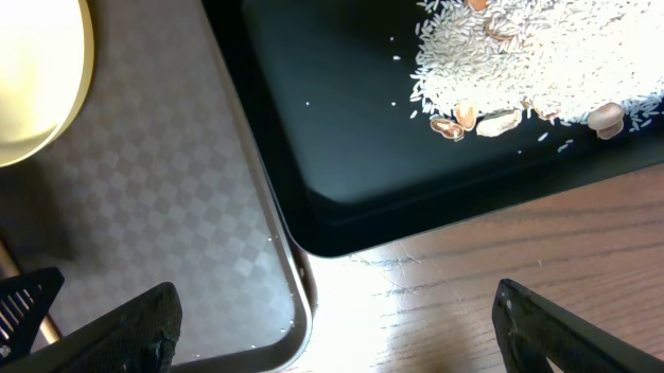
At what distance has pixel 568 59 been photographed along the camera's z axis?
0.670 ft

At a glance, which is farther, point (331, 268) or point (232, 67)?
point (331, 268)

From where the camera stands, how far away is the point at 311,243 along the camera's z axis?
214 mm

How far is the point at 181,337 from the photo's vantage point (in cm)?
27.6

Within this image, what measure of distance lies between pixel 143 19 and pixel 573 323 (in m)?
0.274

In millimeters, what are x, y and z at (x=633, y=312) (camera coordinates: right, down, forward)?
(209, 87, 238)

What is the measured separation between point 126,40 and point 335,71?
0.475 feet

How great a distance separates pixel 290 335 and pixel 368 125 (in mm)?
168

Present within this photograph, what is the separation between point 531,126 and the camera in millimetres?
216

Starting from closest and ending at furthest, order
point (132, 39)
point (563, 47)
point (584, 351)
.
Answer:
point (584, 351), point (563, 47), point (132, 39)

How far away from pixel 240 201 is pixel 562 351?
213 mm

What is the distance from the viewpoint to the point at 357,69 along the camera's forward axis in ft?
0.725

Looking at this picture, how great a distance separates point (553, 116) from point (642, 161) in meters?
0.051

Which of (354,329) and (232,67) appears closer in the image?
(232,67)

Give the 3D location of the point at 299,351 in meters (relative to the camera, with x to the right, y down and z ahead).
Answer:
(-0.023, 0.119, 0.248)

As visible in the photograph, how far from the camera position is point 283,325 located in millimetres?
265

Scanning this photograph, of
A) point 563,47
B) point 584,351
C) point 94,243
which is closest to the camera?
point 584,351

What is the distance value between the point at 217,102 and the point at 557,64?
0.708 ft

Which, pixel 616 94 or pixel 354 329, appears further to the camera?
pixel 354 329

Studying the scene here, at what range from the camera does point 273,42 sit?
0.222m

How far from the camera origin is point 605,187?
8.79 inches

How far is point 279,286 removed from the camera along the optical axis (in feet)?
0.849

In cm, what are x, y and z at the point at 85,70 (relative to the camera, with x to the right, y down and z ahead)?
(-16.8, -7.9, 23.2)
